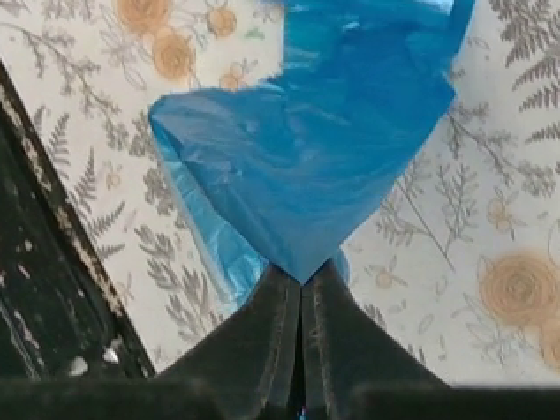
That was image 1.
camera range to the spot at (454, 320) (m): 0.400
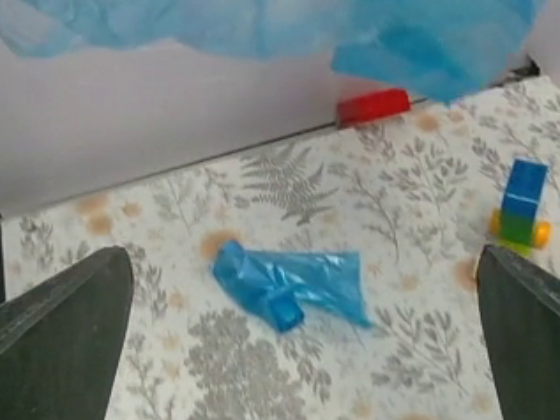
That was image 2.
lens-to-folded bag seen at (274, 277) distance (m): 0.696
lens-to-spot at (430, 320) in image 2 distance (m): 0.682
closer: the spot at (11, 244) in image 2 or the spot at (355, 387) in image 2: spot at (355, 387) in image 2
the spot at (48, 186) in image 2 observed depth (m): 0.845
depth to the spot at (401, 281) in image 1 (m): 0.408
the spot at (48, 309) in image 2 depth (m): 0.108
